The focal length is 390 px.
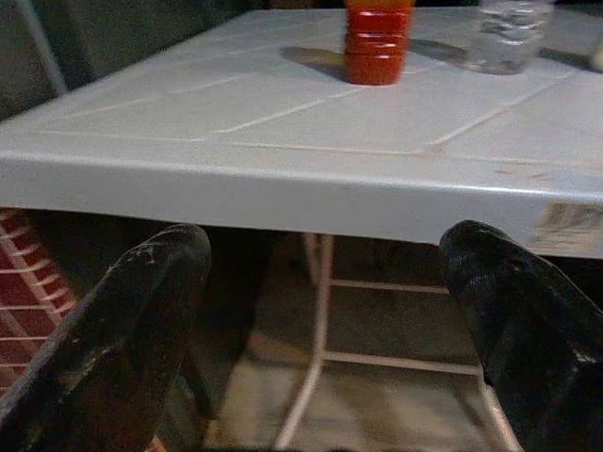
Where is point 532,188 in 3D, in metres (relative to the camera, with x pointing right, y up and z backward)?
(0.126, 0.020, -0.210)

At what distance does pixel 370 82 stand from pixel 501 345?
311 millimetres

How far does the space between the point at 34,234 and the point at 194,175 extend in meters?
0.185

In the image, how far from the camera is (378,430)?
0.793m

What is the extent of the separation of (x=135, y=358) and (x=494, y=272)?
0.068 meters

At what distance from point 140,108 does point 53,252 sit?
0.153 metres

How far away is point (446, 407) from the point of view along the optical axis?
2.679 feet

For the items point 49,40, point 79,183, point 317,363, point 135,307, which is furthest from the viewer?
point 317,363

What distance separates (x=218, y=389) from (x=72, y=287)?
0.511m

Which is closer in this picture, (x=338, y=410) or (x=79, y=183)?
(x=79, y=183)

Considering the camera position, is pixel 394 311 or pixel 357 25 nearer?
pixel 357 25

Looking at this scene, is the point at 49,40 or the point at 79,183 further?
the point at 49,40

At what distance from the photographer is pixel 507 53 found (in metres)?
0.362

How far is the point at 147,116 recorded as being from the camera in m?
0.290

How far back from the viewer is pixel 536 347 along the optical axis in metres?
0.065

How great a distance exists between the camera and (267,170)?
0.225 m

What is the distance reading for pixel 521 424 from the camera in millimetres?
70

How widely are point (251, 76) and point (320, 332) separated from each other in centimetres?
54.7

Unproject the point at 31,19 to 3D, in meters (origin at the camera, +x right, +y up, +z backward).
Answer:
(-0.211, 0.160, -0.297)

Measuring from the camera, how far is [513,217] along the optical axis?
0.220 m

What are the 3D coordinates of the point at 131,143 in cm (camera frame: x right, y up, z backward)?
(-11.5, 5.4, -25.4)

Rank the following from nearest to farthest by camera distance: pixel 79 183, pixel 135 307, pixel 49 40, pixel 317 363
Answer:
pixel 135 307, pixel 79 183, pixel 49 40, pixel 317 363

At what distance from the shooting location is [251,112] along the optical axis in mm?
290
